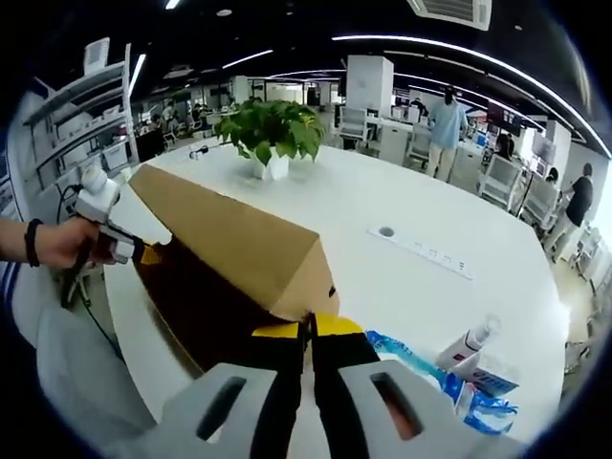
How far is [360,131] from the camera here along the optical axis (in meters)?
2.83

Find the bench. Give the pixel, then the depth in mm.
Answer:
(460, 239), 441 mm

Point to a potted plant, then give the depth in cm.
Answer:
(272, 134), 57.5 cm

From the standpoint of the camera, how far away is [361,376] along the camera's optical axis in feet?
0.17

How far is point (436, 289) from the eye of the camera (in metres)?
0.32

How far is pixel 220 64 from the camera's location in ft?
13.30

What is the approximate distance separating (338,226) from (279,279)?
41.5cm

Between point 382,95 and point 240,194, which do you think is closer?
point 240,194

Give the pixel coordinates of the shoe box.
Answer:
[225,243]

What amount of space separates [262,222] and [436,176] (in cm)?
286.5

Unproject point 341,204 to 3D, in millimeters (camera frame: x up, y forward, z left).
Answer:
(63, 569, -100)

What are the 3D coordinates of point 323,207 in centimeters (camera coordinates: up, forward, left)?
(5.0, 55.3, -4.6)

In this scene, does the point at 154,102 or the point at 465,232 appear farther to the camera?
the point at 154,102

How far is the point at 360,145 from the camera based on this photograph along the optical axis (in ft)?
10.69

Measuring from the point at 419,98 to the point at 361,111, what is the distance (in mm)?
3874

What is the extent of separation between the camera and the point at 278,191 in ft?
2.06

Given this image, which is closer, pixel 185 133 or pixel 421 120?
pixel 421 120

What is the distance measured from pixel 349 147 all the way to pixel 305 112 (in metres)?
3.08

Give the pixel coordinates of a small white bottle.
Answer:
[469,343]

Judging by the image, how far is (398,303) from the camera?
30.4cm

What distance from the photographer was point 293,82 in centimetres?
538.7
